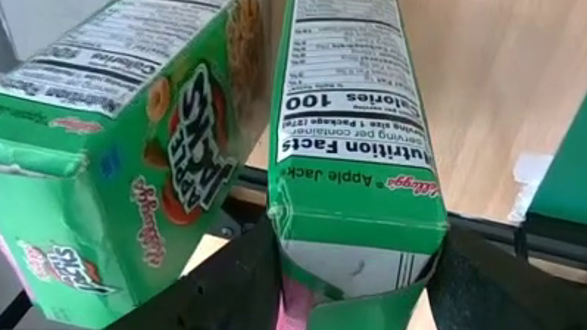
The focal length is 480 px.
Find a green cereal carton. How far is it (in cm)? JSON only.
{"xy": [94, 149], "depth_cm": 10.3}
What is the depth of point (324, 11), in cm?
15.7
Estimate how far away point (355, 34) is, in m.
0.144
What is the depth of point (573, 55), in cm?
17.6
